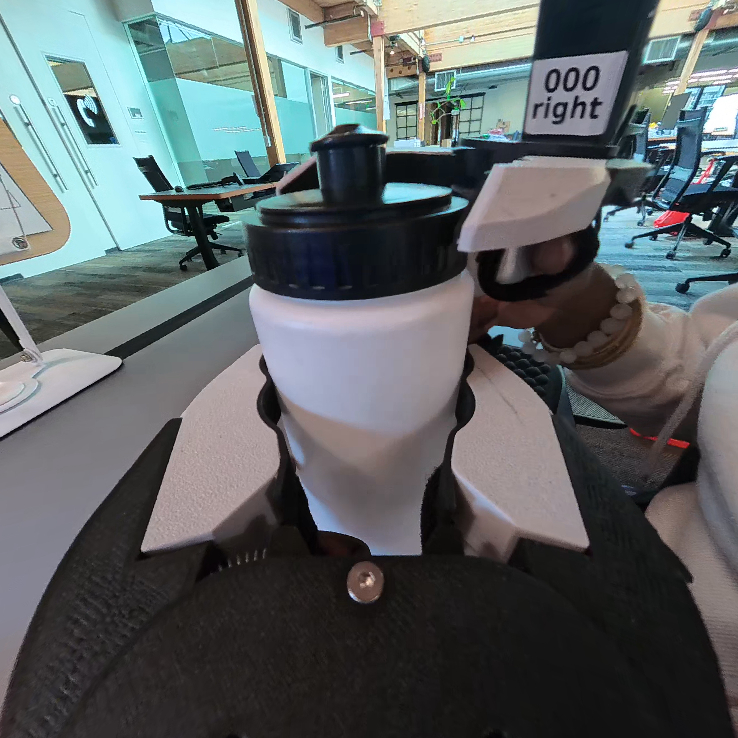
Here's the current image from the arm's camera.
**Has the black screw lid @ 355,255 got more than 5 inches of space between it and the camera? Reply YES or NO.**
NO

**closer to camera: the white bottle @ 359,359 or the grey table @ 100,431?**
the white bottle

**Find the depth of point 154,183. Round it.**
112 inches

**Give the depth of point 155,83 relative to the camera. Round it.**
166 inches

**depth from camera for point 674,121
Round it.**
152 inches

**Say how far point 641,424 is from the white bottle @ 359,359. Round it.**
12 inches

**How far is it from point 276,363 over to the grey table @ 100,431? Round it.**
14 inches

